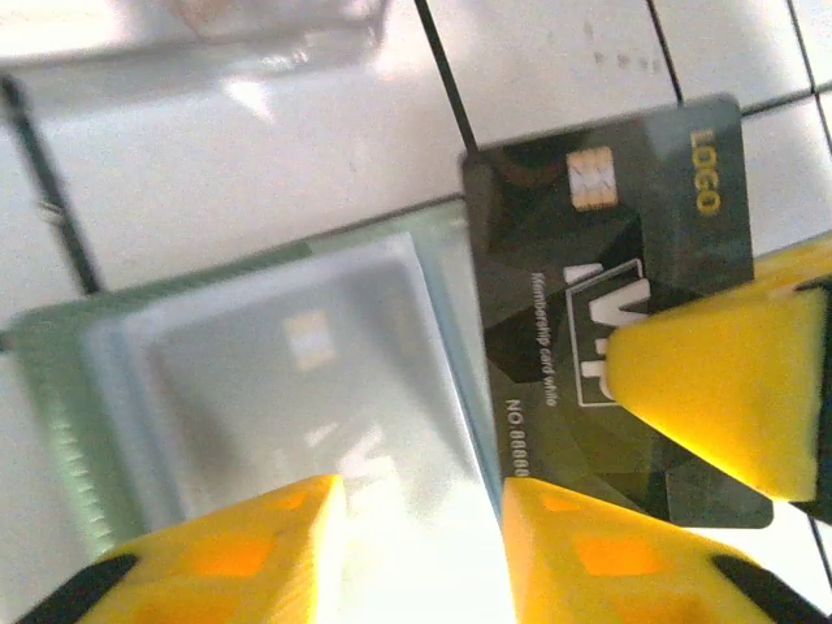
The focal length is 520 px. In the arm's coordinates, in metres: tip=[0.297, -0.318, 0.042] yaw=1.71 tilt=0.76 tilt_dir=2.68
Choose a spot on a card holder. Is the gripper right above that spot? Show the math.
Card holder: pixel (65, 390)
Spot straight below the gripper: (376, 484)
Offset right in the image ≈ -0.059 m
Offset up in the image ≈ 0.019 m
Image right, in the arm's axes = (cos(yaw), sin(yaw)) = (cos(1.71), sin(1.71)) = (-0.139, 0.990)
Image up, in the arm's axes = (-sin(yaw), cos(yaw)) = (-0.990, -0.139)
Move = offset right · image right + offset up · image up = -0.059 · (-0.139, 0.990) + 0.019 · (-0.990, -0.139) = (-0.011, -0.061) m
New position = tip + move = (0.297, -0.318) + (-0.011, -0.061) = (0.286, -0.379) m
Distance to move = √((-0.011)² + (-0.061)²) = 0.062 m
Lined up (within 0.02 m)? 0.062 ≥ 0.02, so no
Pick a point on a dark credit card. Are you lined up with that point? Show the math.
Dark credit card: pixel (598, 247)
Spot straight below the gripper: (376, 484)
Offset right in the image ≈ 0.034 m
Offset up in the image ≈ 0.049 m
Image right, in the arm's axes = (cos(yaw), sin(yaw)) = (cos(1.71), sin(1.71)) = (-0.139, 0.990)
Image up, in the arm's axes = (-sin(yaw), cos(yaw)) = (-0.990, -0.139)
Move = offset right · image right + offset up · image up = 0.034 · (-0.139, 0.990) + 0.049 · (-0.990, -0.139) = (-0.053, 0.027) m
New position = tip + move = (0.297, -0.318) + (-0.053, 0.027) = (0.244, -0.291) m
Distance to move = √((-0.053)² + 0.027²) = 0.059 m
Lined up (within 0.02 m)? 0.059 ≥ 0.02, so no
